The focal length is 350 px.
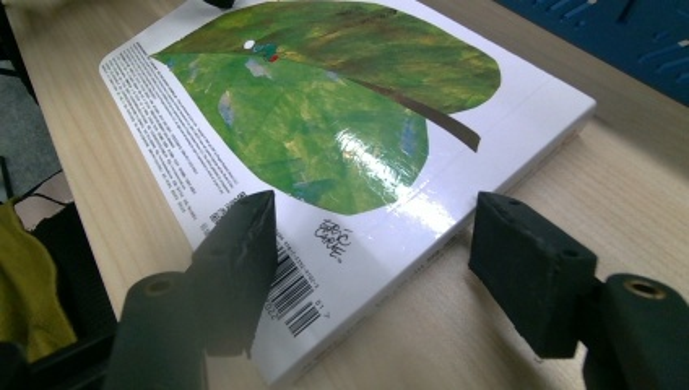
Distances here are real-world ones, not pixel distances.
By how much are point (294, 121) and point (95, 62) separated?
0.141 meters

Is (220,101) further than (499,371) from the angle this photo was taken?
Yes

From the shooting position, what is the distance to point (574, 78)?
135mm

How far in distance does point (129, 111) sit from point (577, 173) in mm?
188

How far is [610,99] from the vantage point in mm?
129

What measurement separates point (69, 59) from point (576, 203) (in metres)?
0.260

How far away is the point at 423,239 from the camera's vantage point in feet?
0.292

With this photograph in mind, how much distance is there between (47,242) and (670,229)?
0.980ft

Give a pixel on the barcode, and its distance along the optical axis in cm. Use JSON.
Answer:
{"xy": [293, 296], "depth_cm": 9.0}

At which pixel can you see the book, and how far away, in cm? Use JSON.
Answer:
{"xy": [342, 129], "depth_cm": 11.3}

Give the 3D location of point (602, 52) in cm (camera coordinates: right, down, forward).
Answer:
(9.7, -5.3, 13.1)

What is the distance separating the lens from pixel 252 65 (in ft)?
0.498

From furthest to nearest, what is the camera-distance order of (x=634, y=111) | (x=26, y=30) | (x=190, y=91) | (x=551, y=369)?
(x=26, y=30) → (x=190, y=91) → (x=634, y=111) → (x=551, y=369)

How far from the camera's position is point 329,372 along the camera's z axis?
4.22 inches

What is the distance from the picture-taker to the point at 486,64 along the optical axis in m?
0.119

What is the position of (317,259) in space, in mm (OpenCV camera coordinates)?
(-7, 17, 92)

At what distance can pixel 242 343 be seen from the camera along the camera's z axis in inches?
2.82

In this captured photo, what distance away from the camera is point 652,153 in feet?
0.385

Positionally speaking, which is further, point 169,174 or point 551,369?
point 169,174
